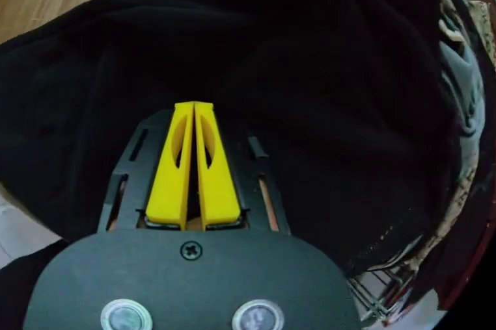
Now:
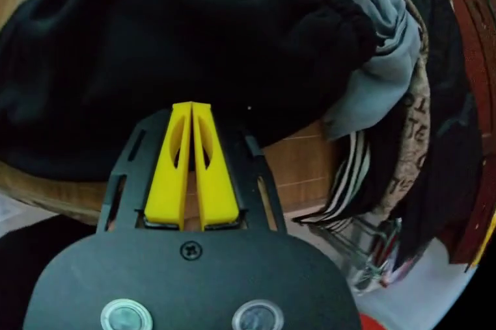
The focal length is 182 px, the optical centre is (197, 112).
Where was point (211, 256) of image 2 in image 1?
on the gripper
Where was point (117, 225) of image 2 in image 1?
on the gripper
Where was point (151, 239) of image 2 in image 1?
on the gripper
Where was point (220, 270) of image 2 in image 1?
on the gripper
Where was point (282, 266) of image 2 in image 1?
on the gripper
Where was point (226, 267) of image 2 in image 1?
on the gripper
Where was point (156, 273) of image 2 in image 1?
on the gripper
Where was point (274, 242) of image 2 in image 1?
on the gripper
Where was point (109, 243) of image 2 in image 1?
on the gripper
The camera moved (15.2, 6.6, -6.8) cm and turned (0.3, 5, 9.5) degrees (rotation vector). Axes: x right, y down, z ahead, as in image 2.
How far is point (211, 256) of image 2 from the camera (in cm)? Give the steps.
Match in image 1: it moves with the camera, so can't triangulate
Estimated depth ≈ 4.2 cm
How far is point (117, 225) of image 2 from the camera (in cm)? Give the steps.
Match in image 1: it moves with the camera, so can't triangulate
Estimated depth ≈ 5.5 cm
